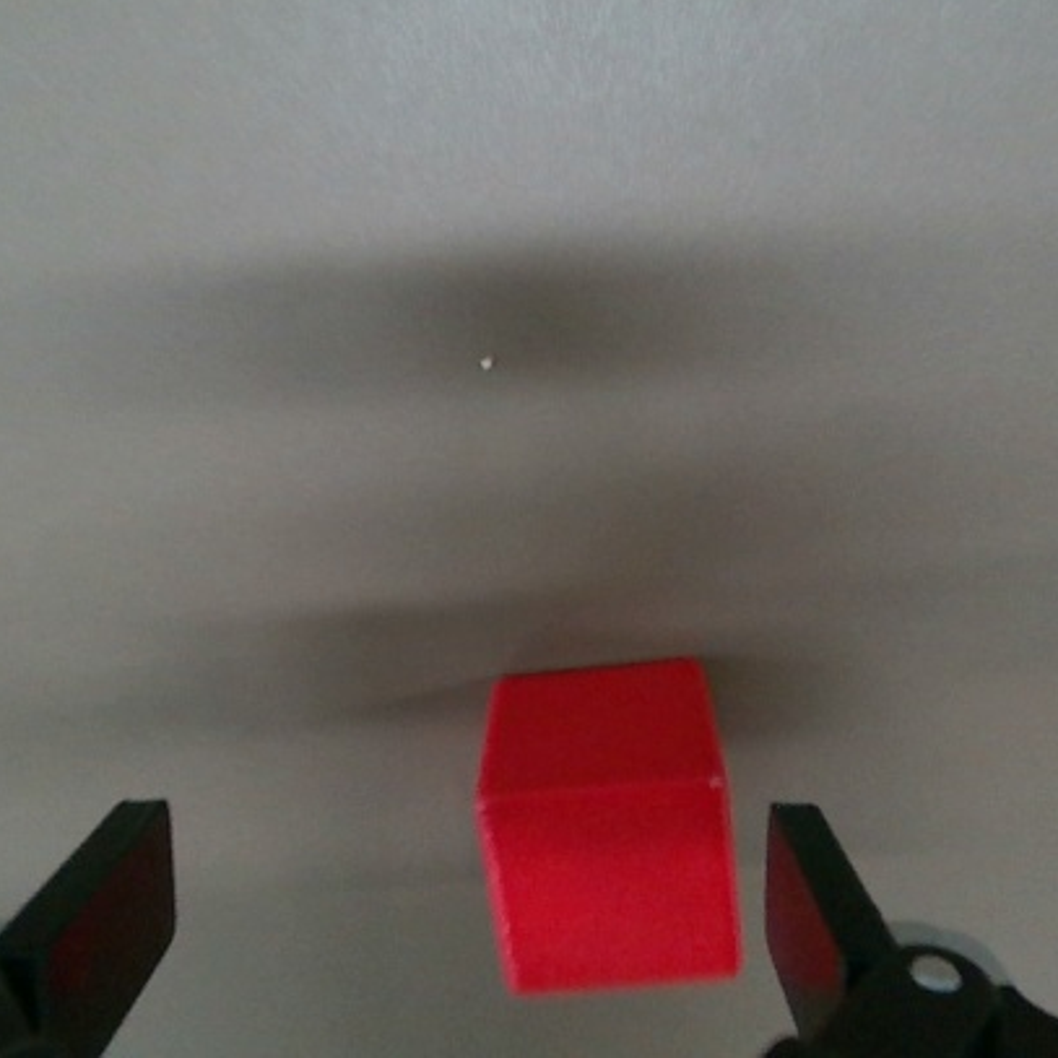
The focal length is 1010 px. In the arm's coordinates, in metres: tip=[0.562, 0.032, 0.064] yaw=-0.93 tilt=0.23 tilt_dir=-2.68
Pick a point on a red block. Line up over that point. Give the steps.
Red block: pixel (599, 796)
Where the gripper would land: (503, 615)
Offset right in the picture ~ 0.021 m
Offset up in the picture ~ -0.016 m
Picture right, in the arm's axes = (cos(yaw), sin(yaw)) = (cos(-0.93), sin(-0.93)) = (0.598, -0.802)
Picture up, in the arm's axes = (-sin(yaw), cos(yaw)) = (0.802, 0.598)
Move = offset right * picture right + offset up * picture up = 0.021 * (0.598, -0.802) + (-0.016) * (0.802, 0.598) = (0.000, -0.026) m
Goal = tip + move = (0.562, 0.032) + (0.000, -0.026) = (0.562, 0.006) m
Length of the move = sqrt(0.000**2 + (-0.026)**2) = 0.026 m
Lined up before the move (within 0.02 m)? 0.026 >= 0.02, so no
